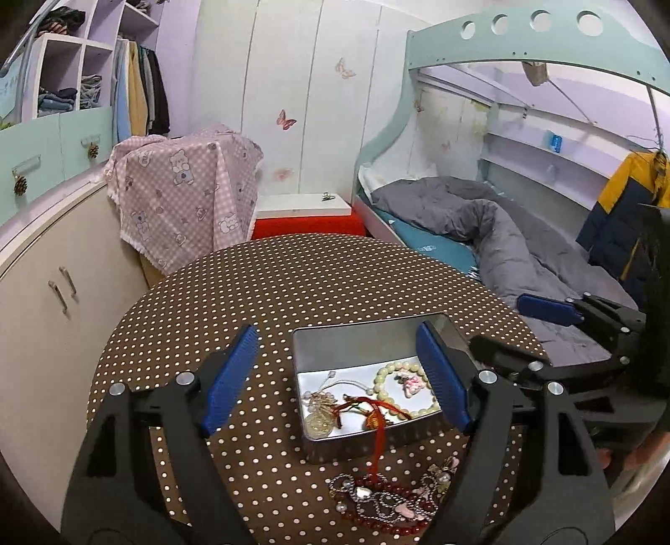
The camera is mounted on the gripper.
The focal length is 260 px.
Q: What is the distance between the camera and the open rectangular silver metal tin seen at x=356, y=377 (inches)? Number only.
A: 8.9
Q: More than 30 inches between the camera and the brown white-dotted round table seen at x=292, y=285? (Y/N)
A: N.
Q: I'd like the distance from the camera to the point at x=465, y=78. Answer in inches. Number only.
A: 55.1
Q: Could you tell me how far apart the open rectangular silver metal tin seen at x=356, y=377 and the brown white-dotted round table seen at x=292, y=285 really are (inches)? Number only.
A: 6.2
